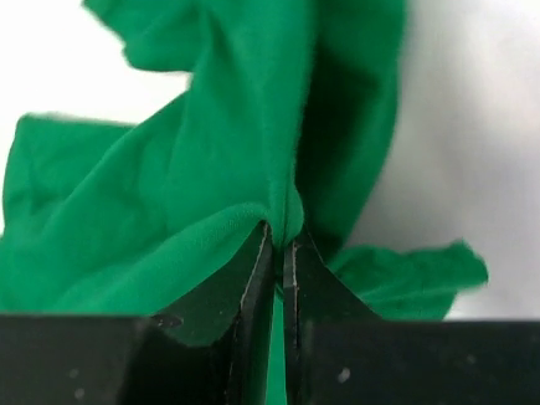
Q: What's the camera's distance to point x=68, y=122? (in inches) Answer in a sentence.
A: Point x=68, y=122 is at a depth of 12 inches.
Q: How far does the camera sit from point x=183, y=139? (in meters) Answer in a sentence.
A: Point x=183, y=139 appears at a camera distance of 0.25 meters.
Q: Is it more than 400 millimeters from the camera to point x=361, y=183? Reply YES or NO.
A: NO
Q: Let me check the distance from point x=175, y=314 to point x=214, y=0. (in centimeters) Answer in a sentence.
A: The Euclidean distance from point x=175, y=314 to point x=214, y=0 measures 18 centimeters.
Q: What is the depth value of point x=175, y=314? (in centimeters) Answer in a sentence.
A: Seen from the camera, point x=175, y=314 lies at a depth of 8 centimeters.
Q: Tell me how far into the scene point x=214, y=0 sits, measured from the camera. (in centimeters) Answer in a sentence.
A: The camera sees point x=214, y=0 at a depth of 22 centimeters.
